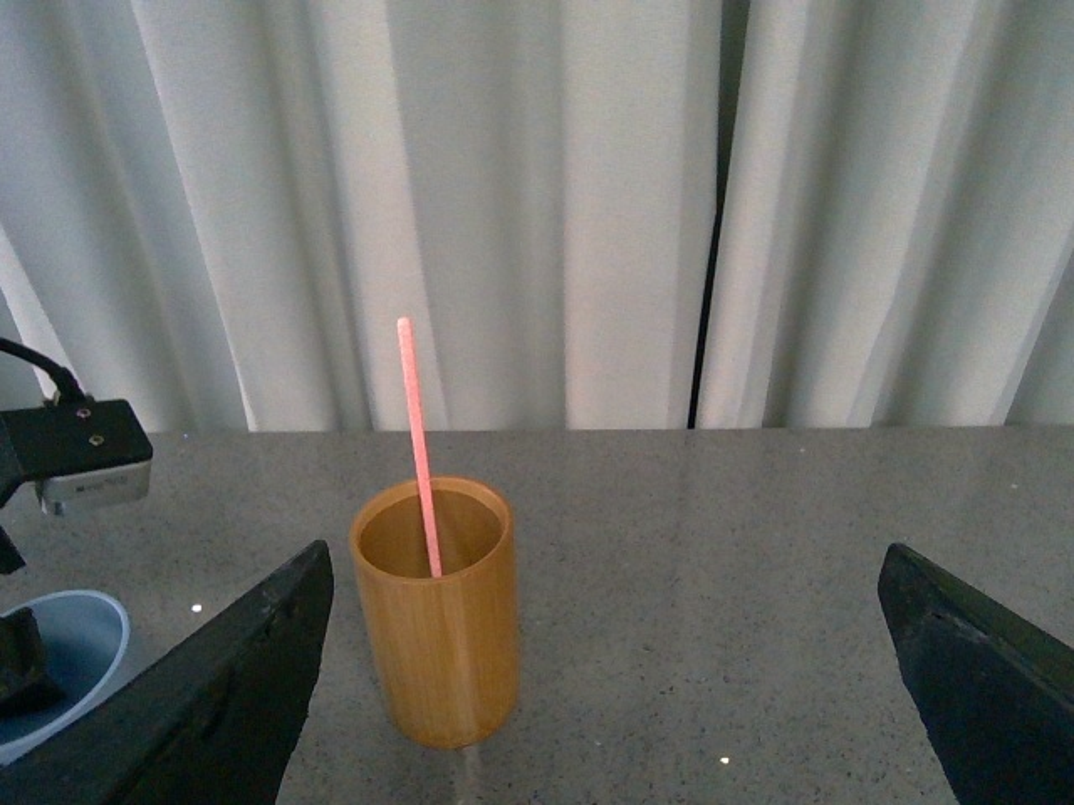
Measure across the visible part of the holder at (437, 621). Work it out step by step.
Physical span ≈ 7.5 cm
Opposite edges: (365, 616), (516, 608)
Span in the image = √((516 − 365)² + (616 − 608)²) = 151 px
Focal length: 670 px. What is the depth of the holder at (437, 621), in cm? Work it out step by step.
Depth = focal length × physical span / span in the image = 670 × 7.5 / 151 = 33.3 cm
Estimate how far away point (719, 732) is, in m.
0.373
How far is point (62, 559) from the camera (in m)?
0.500
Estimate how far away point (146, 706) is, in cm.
6.7
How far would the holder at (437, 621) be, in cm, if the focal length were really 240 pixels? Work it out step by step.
Depth = focal length × physical span / span in the image = 240 × 7.5 / 151 = 11.9 cm
